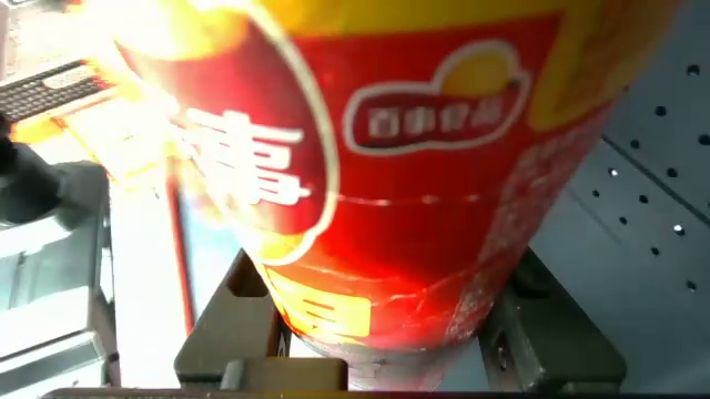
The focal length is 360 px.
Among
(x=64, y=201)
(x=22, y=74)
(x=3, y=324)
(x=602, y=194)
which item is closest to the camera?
(x=602, y=194)

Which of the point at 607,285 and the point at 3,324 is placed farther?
the point at 3,324

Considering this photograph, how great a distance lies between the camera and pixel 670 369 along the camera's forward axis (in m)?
0.214

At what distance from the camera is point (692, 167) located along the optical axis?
0.206 metres

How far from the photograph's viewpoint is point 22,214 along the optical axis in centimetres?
41.1

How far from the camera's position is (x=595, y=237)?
267 mm

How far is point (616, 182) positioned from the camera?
0.799 feet

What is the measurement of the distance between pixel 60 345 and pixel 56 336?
0.035 feet

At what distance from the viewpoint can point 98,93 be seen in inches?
23.96

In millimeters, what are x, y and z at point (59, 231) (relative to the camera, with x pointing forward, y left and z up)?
(419, 349, -37)

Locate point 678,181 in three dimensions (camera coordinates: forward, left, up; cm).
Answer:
(21.6, -19.7, 1.1)

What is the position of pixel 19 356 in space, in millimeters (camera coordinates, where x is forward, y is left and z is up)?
(349, 330, -154)

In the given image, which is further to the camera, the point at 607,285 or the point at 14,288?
the point at 14,288

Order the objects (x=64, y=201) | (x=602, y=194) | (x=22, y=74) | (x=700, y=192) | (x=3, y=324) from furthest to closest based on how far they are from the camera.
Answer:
(x=22, y=74) > (x=64, y=201) > (x=3, y=324) > (x=602, y=194) > (x=700, y=192)

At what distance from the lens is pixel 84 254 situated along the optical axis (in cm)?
40.9

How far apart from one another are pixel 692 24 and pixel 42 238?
23.36 inches

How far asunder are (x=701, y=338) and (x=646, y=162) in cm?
11.6

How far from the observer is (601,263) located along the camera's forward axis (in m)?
0.256

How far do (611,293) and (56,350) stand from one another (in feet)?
1.621

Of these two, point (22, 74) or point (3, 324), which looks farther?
point (22, 74)

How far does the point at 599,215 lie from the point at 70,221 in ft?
1.807

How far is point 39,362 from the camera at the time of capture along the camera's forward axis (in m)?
0.351

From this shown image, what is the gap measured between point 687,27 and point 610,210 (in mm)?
127
